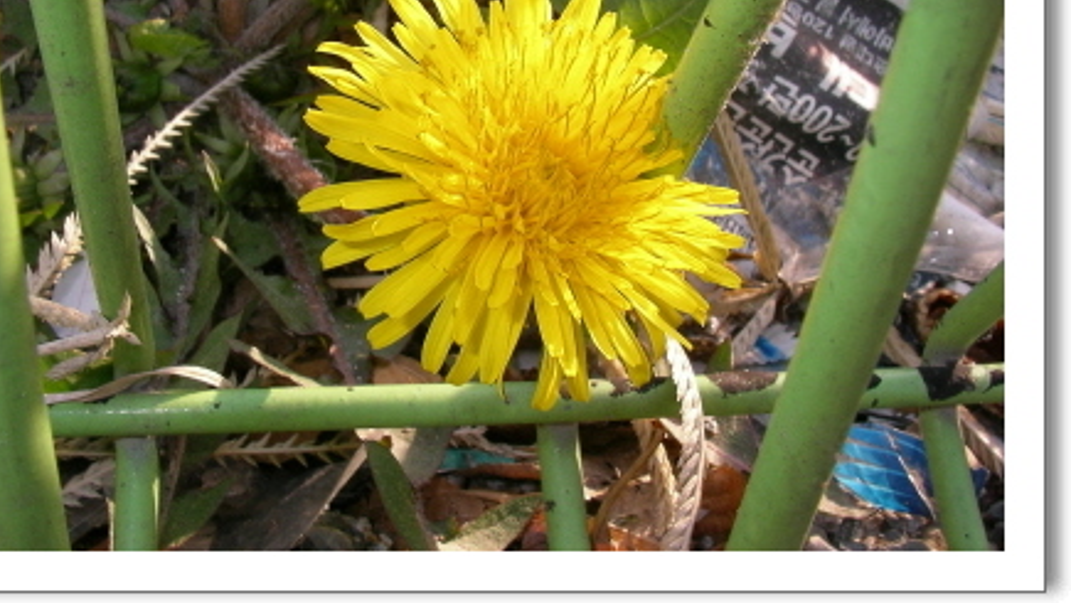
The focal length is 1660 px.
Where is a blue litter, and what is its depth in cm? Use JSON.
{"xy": [890, 471], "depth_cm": 20.0}
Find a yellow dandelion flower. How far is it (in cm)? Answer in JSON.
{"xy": [518, 185], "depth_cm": 16.6}
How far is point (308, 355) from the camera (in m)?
0.207
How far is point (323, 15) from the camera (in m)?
0.220
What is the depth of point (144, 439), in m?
0.172
